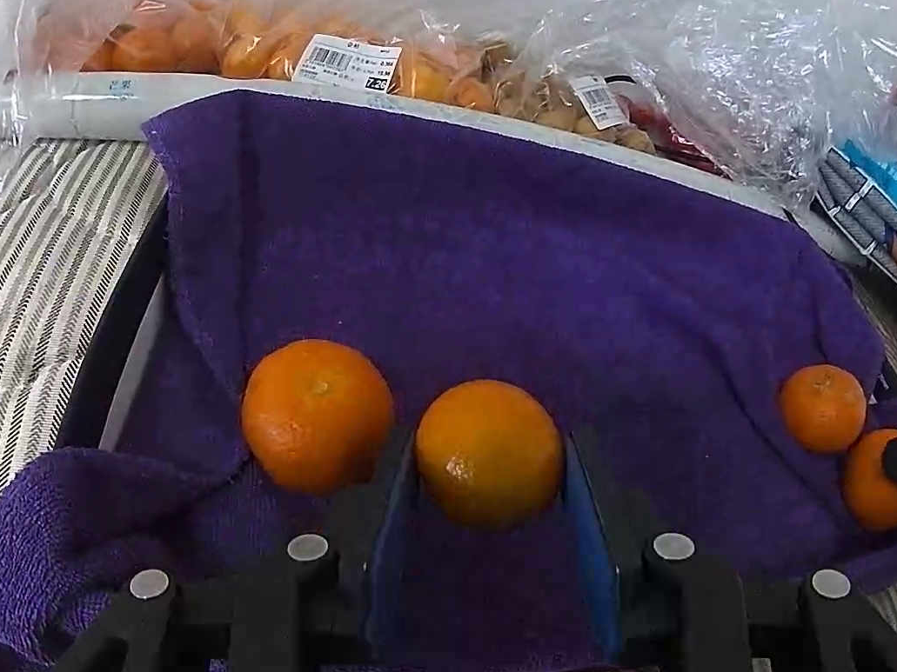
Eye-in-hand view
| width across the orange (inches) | 1.2 |
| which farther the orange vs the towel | towel |
